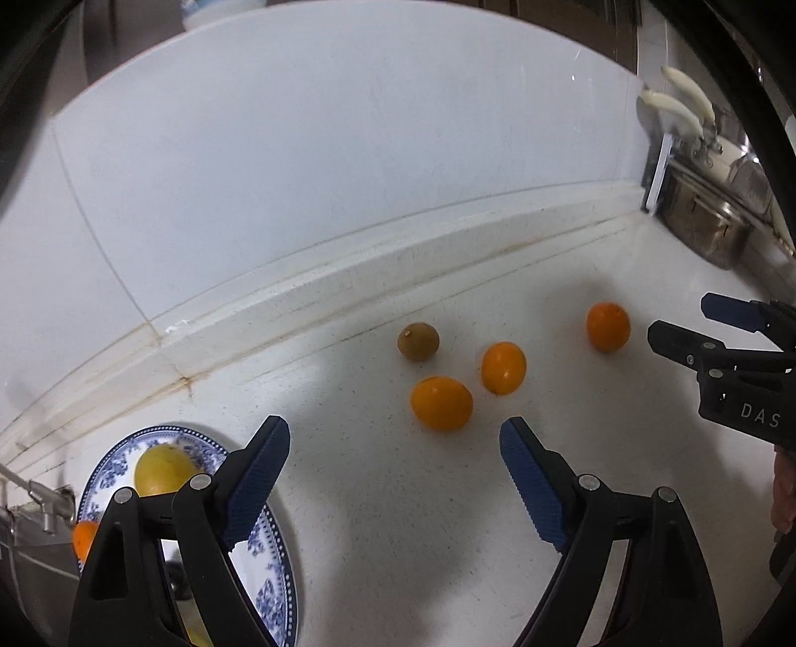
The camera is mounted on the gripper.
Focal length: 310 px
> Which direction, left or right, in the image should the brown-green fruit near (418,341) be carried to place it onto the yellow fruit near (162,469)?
Left
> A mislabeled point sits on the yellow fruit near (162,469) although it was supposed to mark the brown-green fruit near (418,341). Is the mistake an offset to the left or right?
Left
